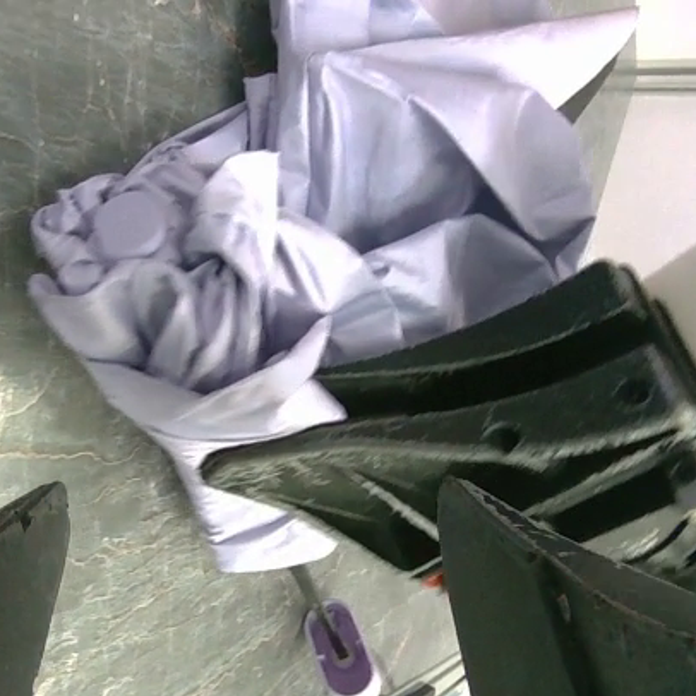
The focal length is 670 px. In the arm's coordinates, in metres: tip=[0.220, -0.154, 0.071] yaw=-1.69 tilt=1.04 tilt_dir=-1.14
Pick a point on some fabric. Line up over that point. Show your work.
Fabric: at (393, 192)
Going straight down, the gripper lands at: (55, 432)
Offset right in the picture ≈ 0.102 m
Offset up in the picture ≈ 0.058 m
Picture right, in the arm's axes = (cos(yaw), sin(yaw)) = (cos(-1.69), sin(-1.69)) = (-0.119, -0.993)
Picture up, in the arm's axes = (-sin(yaw), cos(yaw)) = (0.993, -0.119)
Move = offset right · picture right + offset up · picture up = 0.102 · (-0.119, -0.993) + 0.058 · (0.993, -0.119) = (0.045, -0.108) m
Goal = tip + move = (0.220, -0.154) + (0.045, -0.108) = (0.265, -0.262) m
Length of the move = √(0.045² + (-0.108)²) = 0.117 m
Lined up to begin with (within 0.02 m)? 0.117 ≥ 0.02, so no
